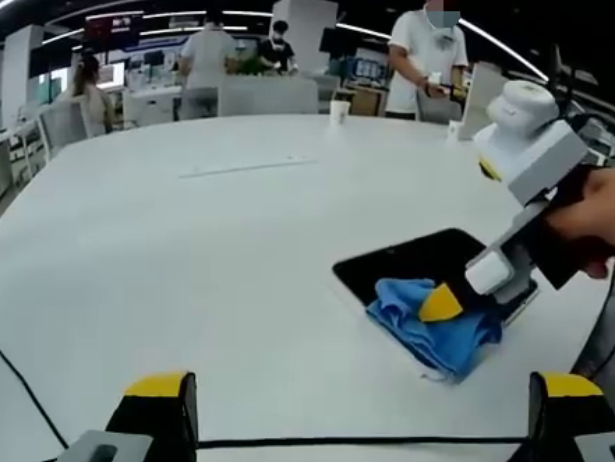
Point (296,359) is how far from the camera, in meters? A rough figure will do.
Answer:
Roughly 0.22m
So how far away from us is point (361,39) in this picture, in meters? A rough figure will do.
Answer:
Roughly 4.53m
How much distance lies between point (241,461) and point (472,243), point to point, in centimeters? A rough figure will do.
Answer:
Roughly 39cm
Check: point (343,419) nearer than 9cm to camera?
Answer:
No
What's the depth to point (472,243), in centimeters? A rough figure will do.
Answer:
Roughly 38cm
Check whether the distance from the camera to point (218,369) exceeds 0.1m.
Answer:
Yes
